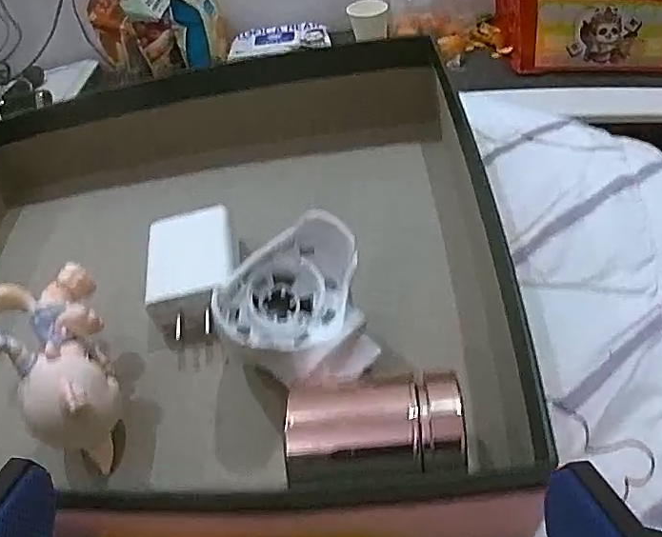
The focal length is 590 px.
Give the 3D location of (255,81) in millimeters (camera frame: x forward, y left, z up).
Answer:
(306, 40, 102)

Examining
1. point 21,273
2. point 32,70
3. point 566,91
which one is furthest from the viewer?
point 32,70

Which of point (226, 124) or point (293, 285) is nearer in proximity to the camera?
point (293, 285)

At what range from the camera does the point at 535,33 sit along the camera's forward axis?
87.1cm

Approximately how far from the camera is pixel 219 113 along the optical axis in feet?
1.040

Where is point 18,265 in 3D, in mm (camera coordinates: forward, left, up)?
(301, 177, 4)

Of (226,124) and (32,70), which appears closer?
(226,124)

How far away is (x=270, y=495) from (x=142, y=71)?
1.088 meters

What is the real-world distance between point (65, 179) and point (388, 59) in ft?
0.677

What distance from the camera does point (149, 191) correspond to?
0.324 metres

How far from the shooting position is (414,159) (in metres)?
0.306

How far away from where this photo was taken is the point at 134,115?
31.7cm

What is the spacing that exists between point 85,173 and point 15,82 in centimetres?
95.0

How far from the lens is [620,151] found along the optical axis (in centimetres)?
29.1

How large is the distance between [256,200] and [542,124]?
0.547ft

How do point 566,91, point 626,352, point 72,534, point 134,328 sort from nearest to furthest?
point 72,534 < point 626,352 < point 134,328 < point 566,91

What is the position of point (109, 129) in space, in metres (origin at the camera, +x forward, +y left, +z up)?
(0.321, 0.129, 0.083)

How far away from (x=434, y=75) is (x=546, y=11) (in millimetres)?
688

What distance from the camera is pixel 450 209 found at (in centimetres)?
27.5

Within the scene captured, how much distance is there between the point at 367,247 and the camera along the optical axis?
269 mm

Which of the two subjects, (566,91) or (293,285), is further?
(566,91)

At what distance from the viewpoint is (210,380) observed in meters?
0.232

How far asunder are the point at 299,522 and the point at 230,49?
3.472 feet
